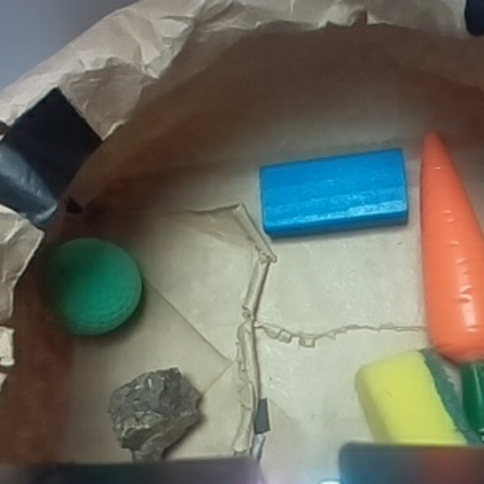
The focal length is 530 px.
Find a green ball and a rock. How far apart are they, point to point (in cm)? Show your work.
Green ball: at (95, 282), depth ≈ 23.1 cm
Rock: at (151, 409), depth ≈ 22.4 cm
Difference in the image plane ≈ 6.0 cm
Depth difference = 23.1 - 22.4 = 0.7 cm
Distance = √(difference in the image plane² + depth difference²) = √(6.0² + 0.7²) = 6.0 cm
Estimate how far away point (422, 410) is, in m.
0.187
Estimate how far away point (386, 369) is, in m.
0.199
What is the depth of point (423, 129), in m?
0.225
